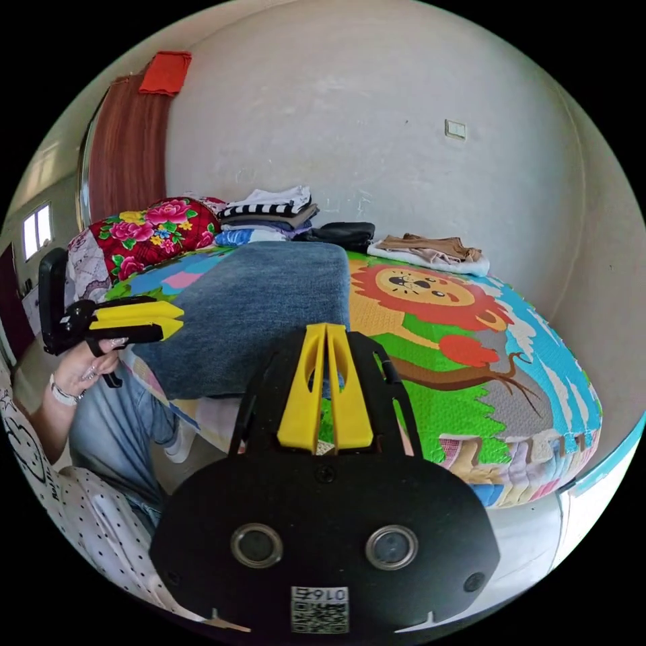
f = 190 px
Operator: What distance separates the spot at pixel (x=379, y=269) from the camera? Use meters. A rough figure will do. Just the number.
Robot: 0.63
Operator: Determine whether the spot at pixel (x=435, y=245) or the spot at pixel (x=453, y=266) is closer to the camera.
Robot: spot at pixel (x=453, y=266)
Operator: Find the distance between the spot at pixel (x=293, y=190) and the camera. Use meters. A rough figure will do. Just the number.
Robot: 1.00
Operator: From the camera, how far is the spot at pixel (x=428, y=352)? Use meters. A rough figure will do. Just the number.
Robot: 0.27
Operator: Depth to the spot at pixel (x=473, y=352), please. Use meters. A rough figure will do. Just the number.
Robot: 0.26
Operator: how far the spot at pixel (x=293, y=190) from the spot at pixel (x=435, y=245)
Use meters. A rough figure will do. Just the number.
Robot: 0.89
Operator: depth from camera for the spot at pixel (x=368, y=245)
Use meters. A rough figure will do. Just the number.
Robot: 0.83
